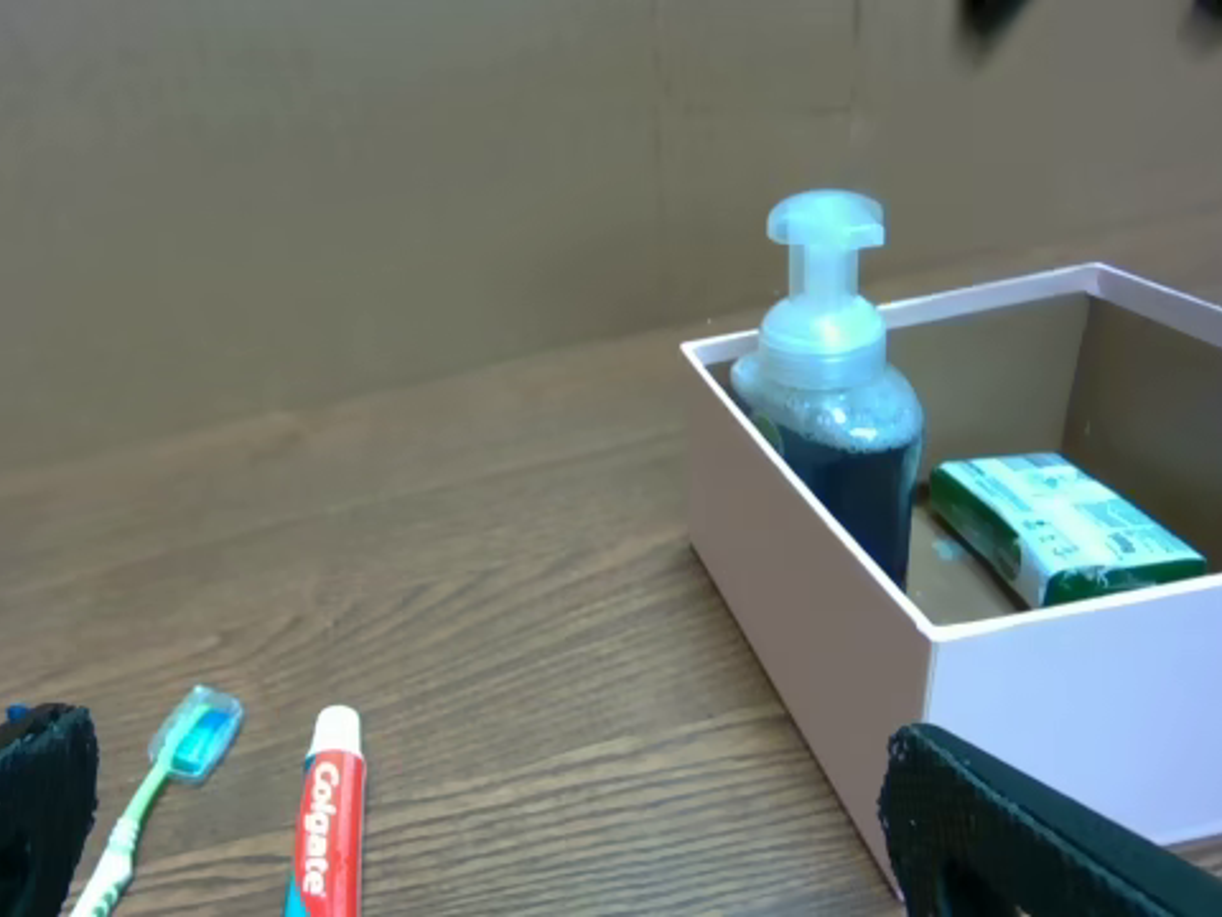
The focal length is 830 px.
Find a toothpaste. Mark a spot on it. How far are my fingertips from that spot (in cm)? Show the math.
Where the fingertips would meet: pixel (482, 754), depth ≈ 9.5 cm
Toothpaste: pixel (329, 816), depth ≈ 27.2 cm
Forward = object depth − fingertip depth = 27.2 − 9.5 = 17.7 cm
Right of the fingertips ≈ -5.2 cm
Down from the fingertips ≈ 8.3 cm
Total distance = √(forward² + right² + down²) = √(17.7² + (-5.2)² + 8.3²) = 20.2 cm
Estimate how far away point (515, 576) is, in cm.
39.6
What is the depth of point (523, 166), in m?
0.556
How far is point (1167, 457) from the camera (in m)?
0.329
